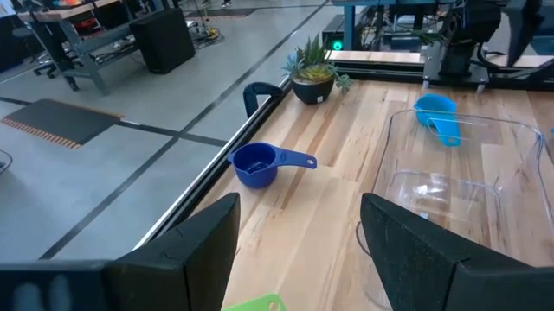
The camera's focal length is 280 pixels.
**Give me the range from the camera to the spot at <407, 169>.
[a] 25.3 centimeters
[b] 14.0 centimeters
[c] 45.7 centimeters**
c

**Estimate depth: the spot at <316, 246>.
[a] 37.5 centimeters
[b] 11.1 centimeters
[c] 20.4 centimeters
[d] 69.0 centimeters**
a

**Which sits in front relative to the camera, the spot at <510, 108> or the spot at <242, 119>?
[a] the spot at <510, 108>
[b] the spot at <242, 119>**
a

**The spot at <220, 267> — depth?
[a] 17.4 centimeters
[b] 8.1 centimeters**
b

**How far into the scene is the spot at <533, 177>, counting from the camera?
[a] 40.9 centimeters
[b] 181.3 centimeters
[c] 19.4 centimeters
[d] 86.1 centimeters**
a

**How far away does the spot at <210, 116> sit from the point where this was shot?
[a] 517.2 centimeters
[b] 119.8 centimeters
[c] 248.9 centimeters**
c

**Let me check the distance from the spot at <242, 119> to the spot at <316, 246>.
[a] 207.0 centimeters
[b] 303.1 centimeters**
a

